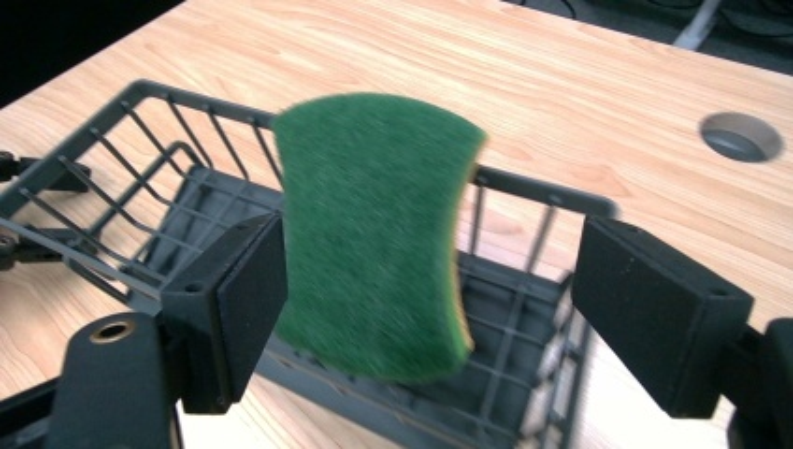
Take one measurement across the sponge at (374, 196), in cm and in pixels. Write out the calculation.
Actual size ≈ 9.8 cm
Opposite edges: (363, 374), (381, 94)
Size in the image = √((381 - 363)² + (374 - 94)²) = 281 px
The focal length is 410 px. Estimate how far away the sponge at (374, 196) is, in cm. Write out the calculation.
Depth = focal length × actual size / size in the image = 410 × 9.8 / 281 = 14.3 cm
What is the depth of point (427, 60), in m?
0.35
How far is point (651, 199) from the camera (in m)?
0.26
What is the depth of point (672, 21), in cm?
139.8
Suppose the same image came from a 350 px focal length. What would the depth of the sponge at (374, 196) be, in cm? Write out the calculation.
Depth = focal length × actual size / size in the image = 350 × 9.8 / 281 = 12.2 cm
